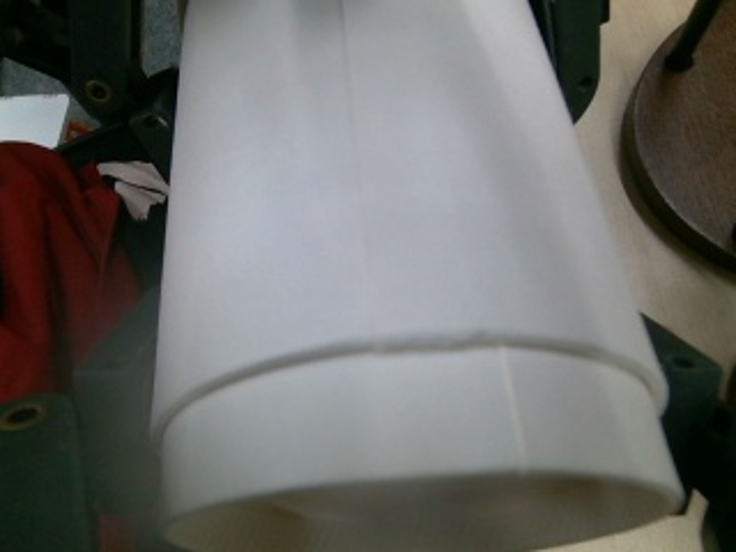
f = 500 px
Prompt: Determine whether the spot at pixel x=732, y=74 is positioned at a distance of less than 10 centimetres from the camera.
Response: Nope.

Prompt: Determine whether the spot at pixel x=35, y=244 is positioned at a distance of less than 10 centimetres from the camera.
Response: Nope.

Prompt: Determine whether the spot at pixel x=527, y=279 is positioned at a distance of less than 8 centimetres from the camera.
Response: Yep.

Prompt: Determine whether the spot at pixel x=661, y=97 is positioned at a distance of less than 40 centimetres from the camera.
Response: Yep.

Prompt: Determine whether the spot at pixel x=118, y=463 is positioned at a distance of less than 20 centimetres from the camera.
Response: Yep.

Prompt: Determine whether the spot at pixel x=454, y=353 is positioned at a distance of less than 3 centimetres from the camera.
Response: Nope.

